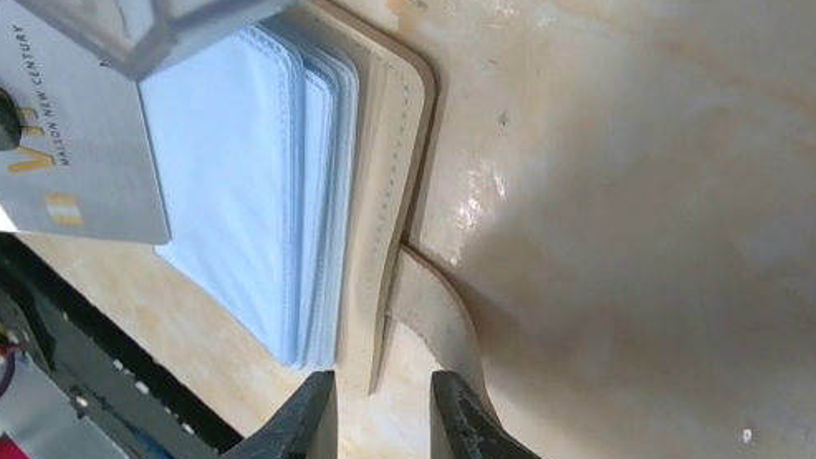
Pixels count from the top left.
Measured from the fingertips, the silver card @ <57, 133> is 10 centimetres away.
